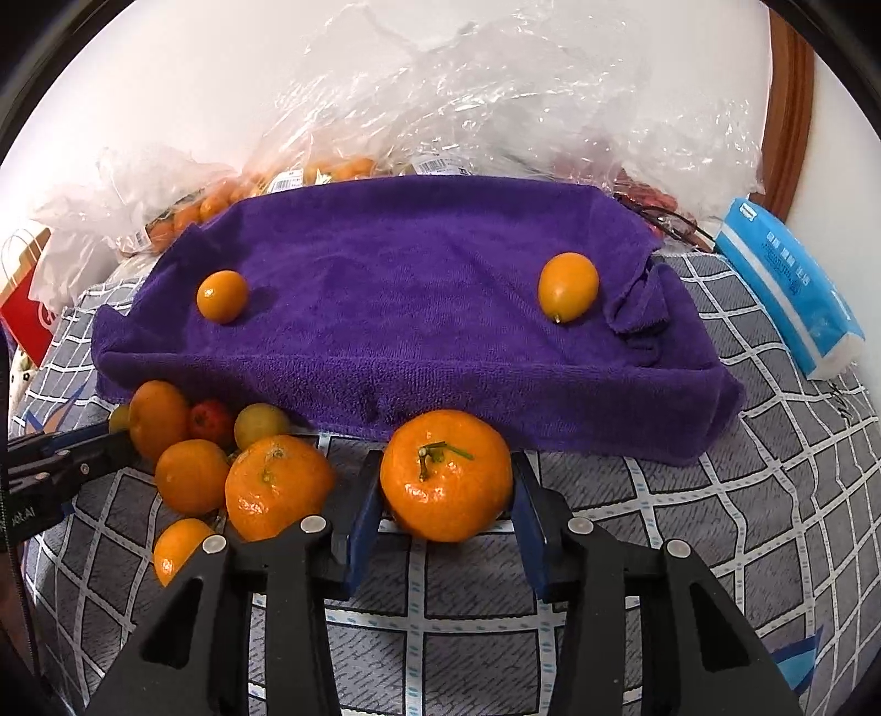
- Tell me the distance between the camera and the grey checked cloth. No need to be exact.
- 93 millimetres.
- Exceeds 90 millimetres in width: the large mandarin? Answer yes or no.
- no
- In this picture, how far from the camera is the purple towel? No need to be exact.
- Maybe 180 millimetres.
